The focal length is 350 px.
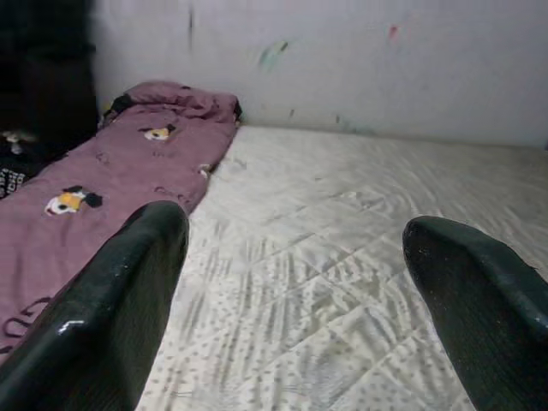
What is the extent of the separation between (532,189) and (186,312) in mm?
1063

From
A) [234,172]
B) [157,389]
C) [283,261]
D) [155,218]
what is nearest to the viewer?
[155,218]

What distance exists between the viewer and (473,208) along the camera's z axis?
91.5cm

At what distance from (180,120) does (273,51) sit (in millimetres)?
419

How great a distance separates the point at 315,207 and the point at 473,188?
51.5 cm

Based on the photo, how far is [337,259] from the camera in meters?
0.69

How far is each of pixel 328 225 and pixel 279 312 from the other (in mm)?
285

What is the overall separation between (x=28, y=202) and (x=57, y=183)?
0.295 ft

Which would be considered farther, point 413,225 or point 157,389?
point 157,389

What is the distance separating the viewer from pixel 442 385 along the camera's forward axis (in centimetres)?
46.9

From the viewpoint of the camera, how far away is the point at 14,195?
80.0 cm

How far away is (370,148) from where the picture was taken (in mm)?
1243

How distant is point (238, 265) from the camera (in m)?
0.66

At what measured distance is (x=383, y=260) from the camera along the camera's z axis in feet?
2.28

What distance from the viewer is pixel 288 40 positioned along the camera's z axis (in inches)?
48.79

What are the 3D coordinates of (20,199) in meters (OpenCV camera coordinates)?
(-0.574, -0.011, 0.777)

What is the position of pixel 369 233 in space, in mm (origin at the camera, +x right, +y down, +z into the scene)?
(208, 64, 778)

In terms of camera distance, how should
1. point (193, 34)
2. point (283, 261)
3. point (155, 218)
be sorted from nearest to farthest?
point (155, 218)
point (283, 261)
point (193, 34)

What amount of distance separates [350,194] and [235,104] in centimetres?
59.2

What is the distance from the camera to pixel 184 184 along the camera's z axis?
2.829ft

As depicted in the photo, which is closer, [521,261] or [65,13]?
[521,261]

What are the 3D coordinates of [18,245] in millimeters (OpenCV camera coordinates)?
(-474, 74, 635)

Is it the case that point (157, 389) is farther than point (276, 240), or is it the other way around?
point (276, 240)
